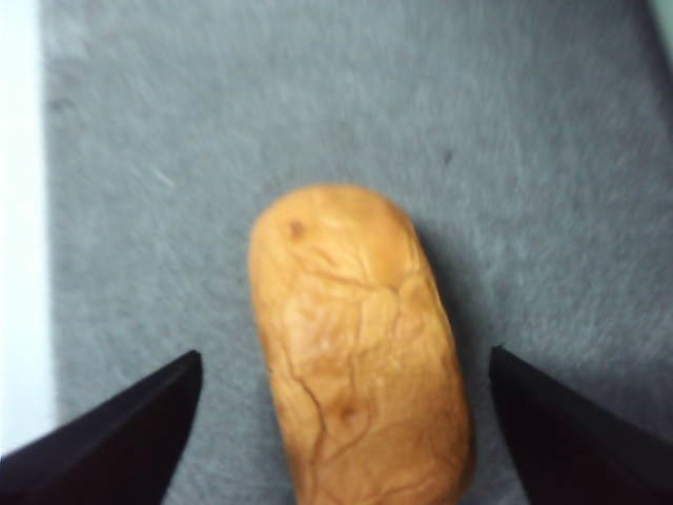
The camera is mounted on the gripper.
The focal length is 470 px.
Give me the range from the camera to the potato seen at 358,347.
(a) 0.48 metres (b) 0.11 metres (c) 1.03 metres (d) 0.23 metres
(b) 0.11 metres
Could you estimate how far pixel 625,164 is from the camera?
(a) 0.16 metres (b) 0.07 metres
(a) 0.16 metres
Find the depth of pixel 257,28.
(a) 0.38 metres (b) 0.18 metres
(b) 0.18 metres
Can you tell how far pixel 221,436 is from the camera?
(a) 0.23 metres (b) 0.15 metres (c) 0.37 metres (d) 0.09 metres
(b) 0.15 metres
Say whether pixel 600,157 is located less than 0.3 metres from the camera that shot this.
(a) Yes (b) No
(a) Yes
